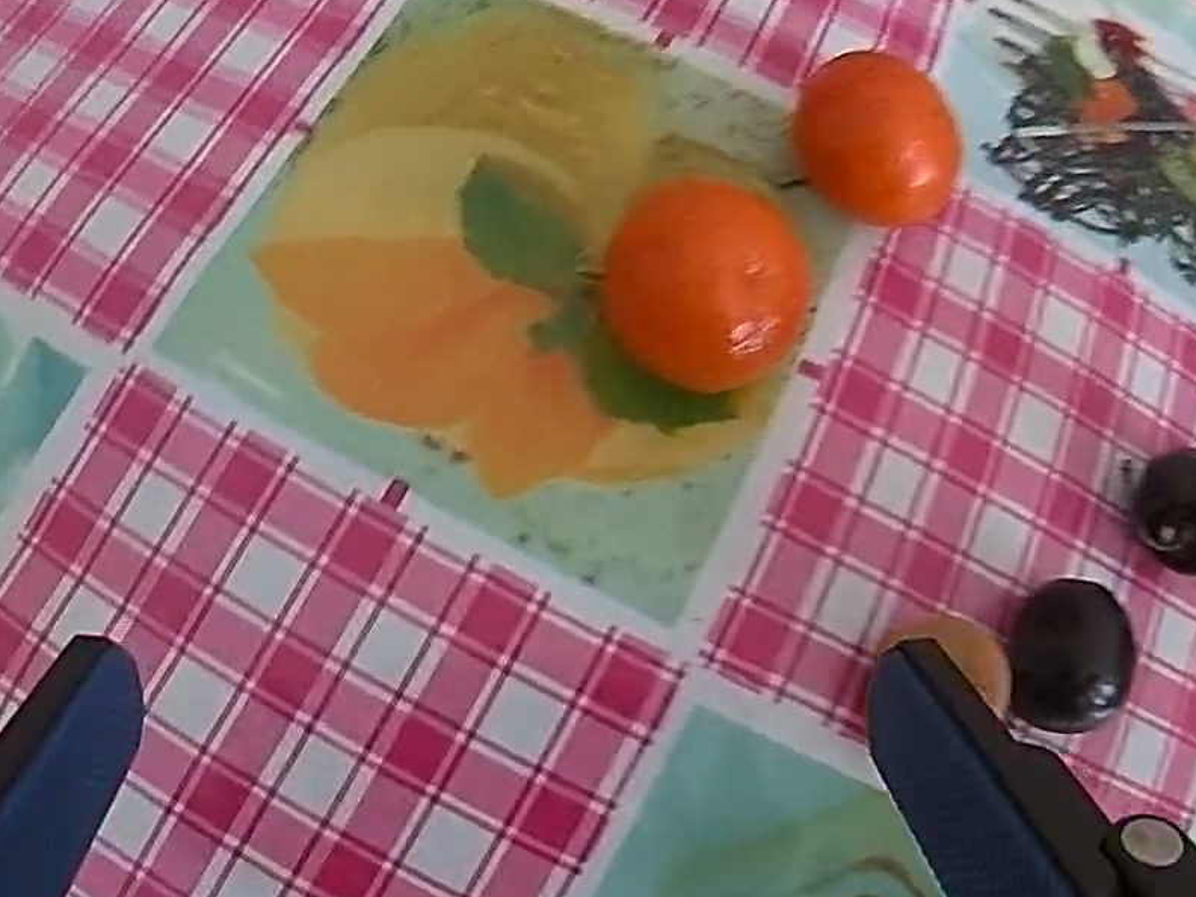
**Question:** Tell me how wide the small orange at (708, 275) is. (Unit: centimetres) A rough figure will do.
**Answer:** 4 cm

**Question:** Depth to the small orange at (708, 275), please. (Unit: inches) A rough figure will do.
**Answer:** Close to 6 in.

